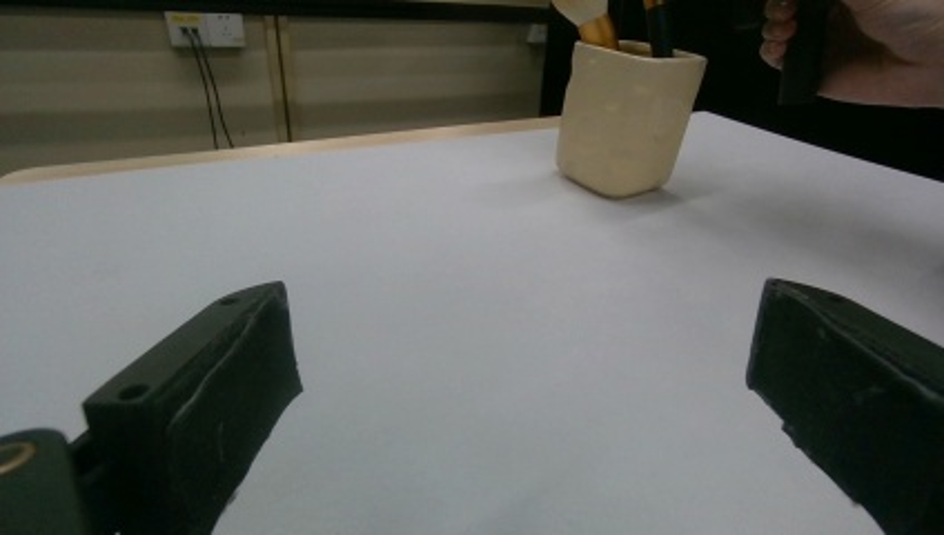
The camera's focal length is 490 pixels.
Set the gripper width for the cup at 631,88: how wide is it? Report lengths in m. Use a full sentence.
For the cup at 631,88, the width is 0.097 metres.
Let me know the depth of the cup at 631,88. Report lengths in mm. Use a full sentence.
The z-distance from the camera to the cup at 631,88 is 346 millimetres.
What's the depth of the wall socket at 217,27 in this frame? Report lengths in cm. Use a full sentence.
The range from the camera to the wall socket at 217,27 is 122.9 centimetres.
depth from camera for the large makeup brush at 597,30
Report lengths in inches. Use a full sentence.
Seen from the camera, the large makeup brush at 597,30 lies at a depth of 14.3 inches.
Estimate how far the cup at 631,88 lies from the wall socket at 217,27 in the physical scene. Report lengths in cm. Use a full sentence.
The distance of the wall socket at 217,27 from the cup at 631,88 is about 126.8 centimetres.
